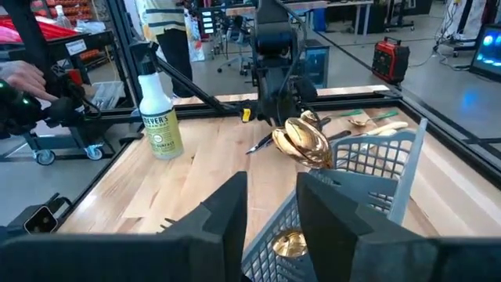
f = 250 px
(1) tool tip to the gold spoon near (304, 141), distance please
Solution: 189 mm
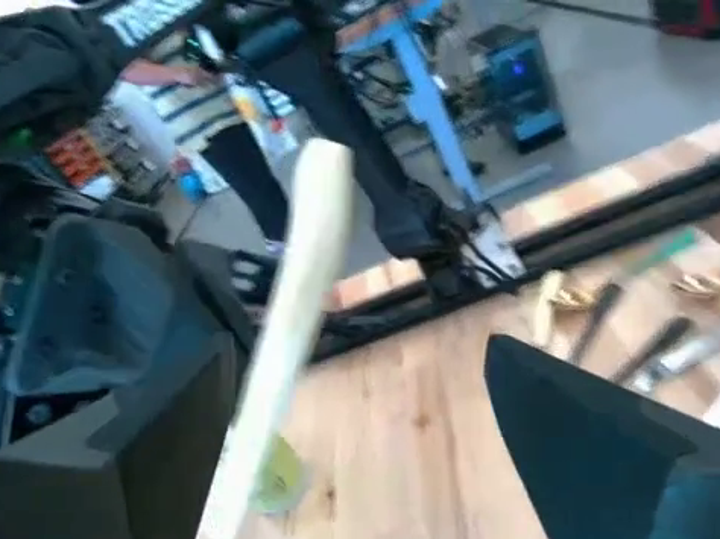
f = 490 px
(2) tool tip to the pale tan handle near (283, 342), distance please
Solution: 41 mm
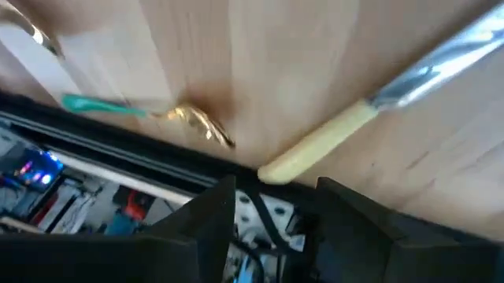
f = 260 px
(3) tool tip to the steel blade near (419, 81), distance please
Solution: 78 mm
